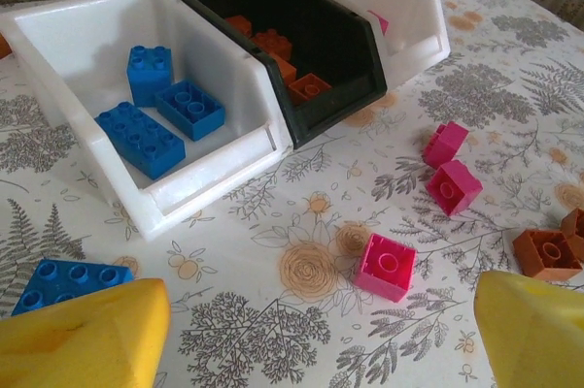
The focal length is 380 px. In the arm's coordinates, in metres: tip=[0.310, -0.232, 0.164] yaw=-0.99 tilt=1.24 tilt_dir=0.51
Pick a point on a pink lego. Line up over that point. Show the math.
Pink lego: pixel (387, 262)
Spot straight below the gripper: below the image
Error right in the image ≈ 0.067 m
Error up in the image ≈ 0.082 m
Image right, in the arm's axes = (cos(yaw), sin(yaw)) = (cos(-0.99), sin(-0.99)) = (0.549, -0.836)
Image up, in the arm's axes = (-sin(yaw), cos(yaw)) = (0.836, 0.549)
Move = error right · image right + error up · image up = 0.067 · (0.549, -0.836) + 0.082 · (0.836, 0.549) = (0.105, -0.011) m
New position = tip + move = (0.310, -0.232) + (0.105, -0.011) = (0.415, -0.243) m
Length of the move = √(0.105² + (-0.011)²) = 0.106 m
Lined up to begin with (within 0.02 m)? 0.106 ≥ 0.02, so no
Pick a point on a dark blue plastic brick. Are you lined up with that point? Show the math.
Dark blue plastic brick: pixel (195, 112)
Spot straight below the gripper: below the image
Error right in the image ≈ -0.077 m
Error up in the image ≈ 0.193 m
Image right, in the arm's axes = (cos(yaw), sin(yaw)) = (cos(-0.99), sin(-0.99)) = (0.549, -0.836)
Image up, in the arm's axes = (-sin(yaw), cos(yaw)) = (0.836, 0.549)
Move = error right · image right + error up · image up = -0.077 · (0.549, -0.836) + 0.193 · (0.836, 0.549) = (0.119, 0.170) m
New position = tip + move = (0.310, -0.232) + (0.119, 0.170) = (0.429, -0.062) m
Length of the move = √(0.119² + 0.170²) = 0.208 m
Lined up (within 0.02 m)? 0.208 ≥ 0.02, so no
